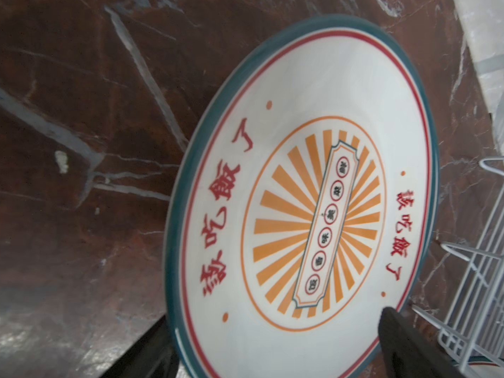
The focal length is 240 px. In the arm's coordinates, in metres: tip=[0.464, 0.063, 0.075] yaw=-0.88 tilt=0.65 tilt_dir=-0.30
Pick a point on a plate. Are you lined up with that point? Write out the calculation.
Plate: at (302, 209)
Spot straight below the gripper: (258, 294)
Gap right in the image ~ 0.033 m
Gap up in the image ~ 0.032 m
Image right, in the arm's axes = (cos(yaw), sin(yaw)) = (cos(-0.88), sin(-0.88)) = (0.637, -0.771)
Image up, in the arm's axes = (-sin(yaw), cos(yaw)) = (0.771, 0.637)
Move = gap right * image right + gap up * image up = 0.033 * (0.637, -0.771) + 0.032 * (0.771, 0.637) = (0.046, -0.005) m
Goal = tip + move = (0.464, 0.063) + (0.046, -0.005) = (0.510, 0.058) m
Distance to move = sqrt(0.046**2 + (-0.005)**2) = 0.046 m
Lined up (within 0.02 m)? 0.046 >= 0.02, so no
